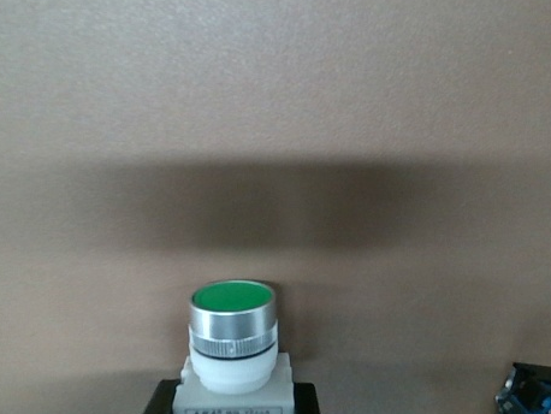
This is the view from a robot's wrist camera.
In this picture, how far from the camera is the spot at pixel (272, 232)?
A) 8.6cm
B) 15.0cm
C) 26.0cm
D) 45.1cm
B) 15.0cm
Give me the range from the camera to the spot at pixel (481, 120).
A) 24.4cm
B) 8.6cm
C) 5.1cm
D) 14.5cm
D) 14.5cm
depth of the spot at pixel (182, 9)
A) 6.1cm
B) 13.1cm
B) 13.1cm
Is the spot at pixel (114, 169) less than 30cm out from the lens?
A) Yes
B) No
A) Yes
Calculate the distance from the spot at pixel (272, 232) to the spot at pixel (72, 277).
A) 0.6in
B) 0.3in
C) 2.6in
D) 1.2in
C) 2.6in
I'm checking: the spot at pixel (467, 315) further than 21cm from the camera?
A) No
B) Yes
A) No
